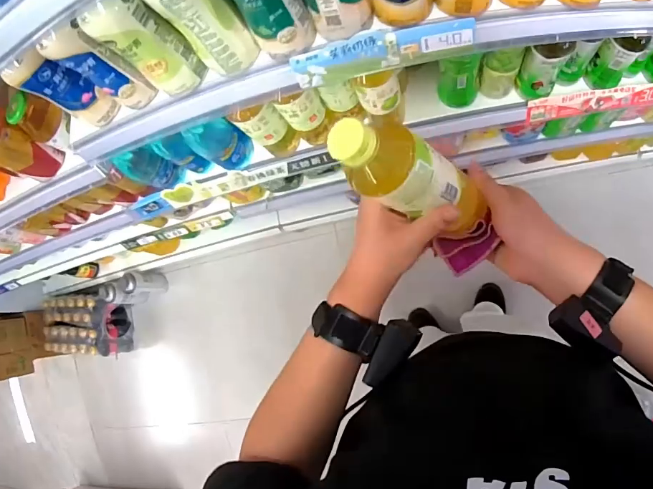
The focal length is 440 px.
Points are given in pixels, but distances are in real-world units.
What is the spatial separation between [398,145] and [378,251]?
0.115 metres

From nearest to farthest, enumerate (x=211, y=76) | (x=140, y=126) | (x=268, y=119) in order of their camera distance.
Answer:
(x=211, y=76) → (x=140, y=126) → (x=268, y=119)

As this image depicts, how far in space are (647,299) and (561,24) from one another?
1.018 ft

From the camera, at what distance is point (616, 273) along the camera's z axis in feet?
1.070

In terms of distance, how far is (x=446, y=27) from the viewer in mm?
402

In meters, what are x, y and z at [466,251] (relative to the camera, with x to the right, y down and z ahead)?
(0.140, 0.007, 0.428)

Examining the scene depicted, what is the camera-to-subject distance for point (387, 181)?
12.46 inches

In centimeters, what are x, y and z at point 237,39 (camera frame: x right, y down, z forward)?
(-9.9, -20.3, 40.6)

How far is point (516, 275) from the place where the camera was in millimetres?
390

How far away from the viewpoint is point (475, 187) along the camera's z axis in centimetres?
42.0

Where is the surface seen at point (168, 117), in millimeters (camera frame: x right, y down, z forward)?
(-212, -159, 530)

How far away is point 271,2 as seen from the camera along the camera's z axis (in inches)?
13.60

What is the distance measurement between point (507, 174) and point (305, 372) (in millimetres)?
1074

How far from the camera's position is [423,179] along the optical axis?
0.319 meters

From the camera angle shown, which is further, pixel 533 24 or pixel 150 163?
pixel 150 163

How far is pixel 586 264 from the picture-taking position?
0.341 m

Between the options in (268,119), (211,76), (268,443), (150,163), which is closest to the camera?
(268,443)

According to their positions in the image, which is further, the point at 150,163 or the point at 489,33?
the point at 150,163

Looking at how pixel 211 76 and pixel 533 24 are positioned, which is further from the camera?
pixel 211 76

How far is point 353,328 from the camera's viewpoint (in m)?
0.407

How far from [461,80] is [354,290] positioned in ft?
1.168

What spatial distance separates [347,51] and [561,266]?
30.2 cm

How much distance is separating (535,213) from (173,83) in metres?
0.392
